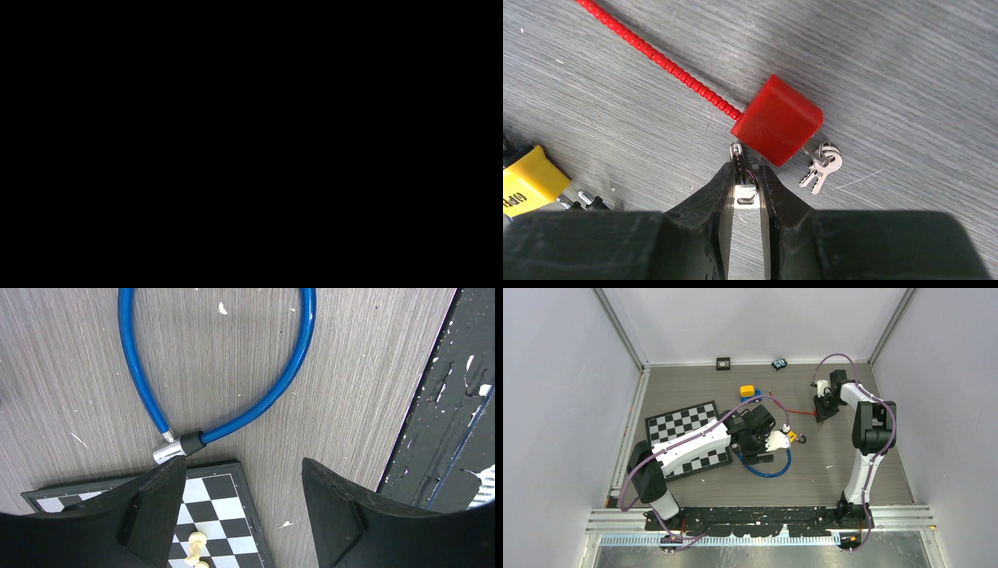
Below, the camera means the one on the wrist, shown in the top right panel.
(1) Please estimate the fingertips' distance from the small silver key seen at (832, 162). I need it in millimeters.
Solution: About 49mm straight-line.
